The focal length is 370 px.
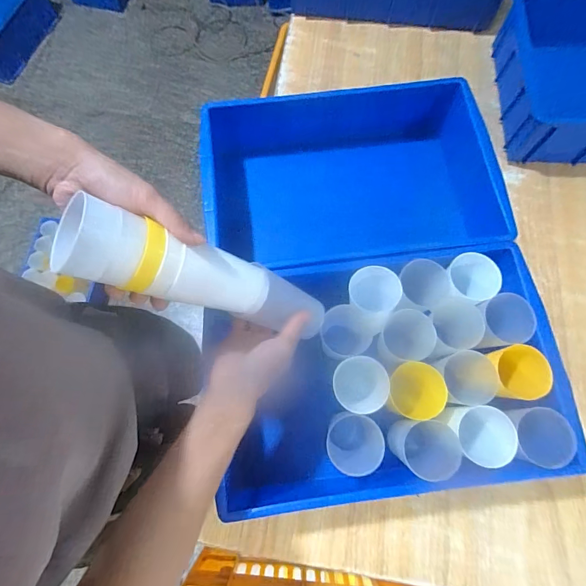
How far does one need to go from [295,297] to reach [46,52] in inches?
78.73

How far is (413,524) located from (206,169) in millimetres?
545

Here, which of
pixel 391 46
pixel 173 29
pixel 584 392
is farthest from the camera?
pixel 173 29

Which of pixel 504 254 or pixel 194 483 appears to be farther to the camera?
pixel 504 254

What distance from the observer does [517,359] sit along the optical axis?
0.47 meters

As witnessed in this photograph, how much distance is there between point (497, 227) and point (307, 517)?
45.8cm

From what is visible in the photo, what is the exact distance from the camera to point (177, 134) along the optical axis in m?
1.51

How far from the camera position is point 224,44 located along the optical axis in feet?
5.27

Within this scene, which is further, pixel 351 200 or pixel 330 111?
pixel 351 200

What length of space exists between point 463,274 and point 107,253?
44.7 cm

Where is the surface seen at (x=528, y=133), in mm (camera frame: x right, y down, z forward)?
(382, -259, 593)

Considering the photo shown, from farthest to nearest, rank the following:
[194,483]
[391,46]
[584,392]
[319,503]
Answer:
[391,46] → [584,392] → [319,503] → [194,483]

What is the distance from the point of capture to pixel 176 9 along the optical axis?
172.4 cm

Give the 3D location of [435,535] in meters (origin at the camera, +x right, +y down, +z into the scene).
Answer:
(0.184, 0.313, 0.472)

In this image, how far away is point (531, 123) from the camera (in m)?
0.58

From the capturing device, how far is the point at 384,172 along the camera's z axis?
61.6cm

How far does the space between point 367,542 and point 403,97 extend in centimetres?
63.3

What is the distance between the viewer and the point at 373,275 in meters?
0.46

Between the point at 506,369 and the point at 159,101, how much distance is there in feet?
5.44

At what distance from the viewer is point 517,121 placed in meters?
0.60

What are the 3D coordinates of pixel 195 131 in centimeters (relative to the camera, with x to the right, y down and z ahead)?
(-39.9, -65.9, 149.0)

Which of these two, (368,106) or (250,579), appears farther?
(368,106)

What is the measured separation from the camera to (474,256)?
0.47 metres
